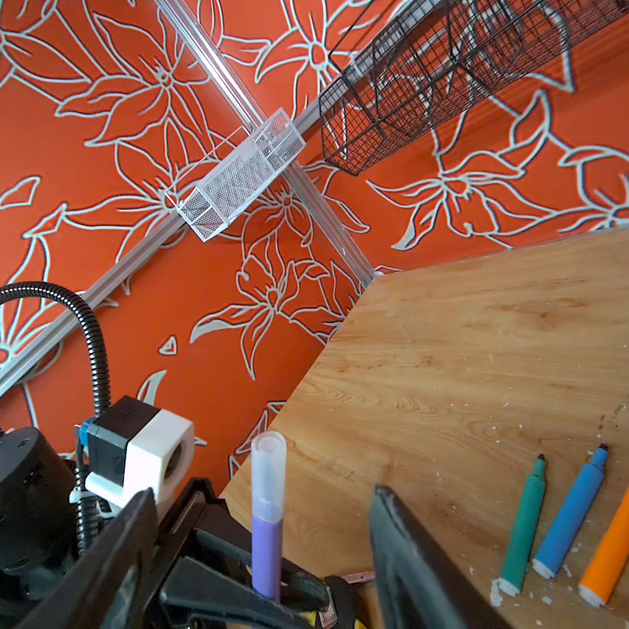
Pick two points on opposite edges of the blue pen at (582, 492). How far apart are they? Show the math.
Real size ≈ 12.1 cm
Edges: (540, 574), (607, 447)
Size in pixels = √((607 − 540)² + (574 − 447)²) = 144 px
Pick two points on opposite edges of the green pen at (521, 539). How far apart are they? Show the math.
Real size ≈ 12.1 cm
Edges: (507, 594), (544, 456)
Size in pixels = √((544 − 507)² + (594 − 456)²) = 143 px
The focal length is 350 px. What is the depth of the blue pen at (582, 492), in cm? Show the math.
Distance = focal length × real size / size in pixels = 350 × 12.1 / 144 = 29.4 cm
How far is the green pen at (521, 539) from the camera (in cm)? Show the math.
Distance = focal length × real size / size in pixels = 350 × 12.1 / 143 = 29.6 cm
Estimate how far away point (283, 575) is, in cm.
18.9
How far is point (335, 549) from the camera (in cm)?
43.3
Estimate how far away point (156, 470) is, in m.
0.167
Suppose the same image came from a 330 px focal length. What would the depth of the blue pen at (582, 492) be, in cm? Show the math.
Distance = focal length × real size / size in pixels = 330 × 12.1 / 144 = 27.7 cm
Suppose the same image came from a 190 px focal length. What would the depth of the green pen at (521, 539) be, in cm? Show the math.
Distance = focal length × real size / size in pixels = 190 × 12.1 / 143 = 16.1 cm
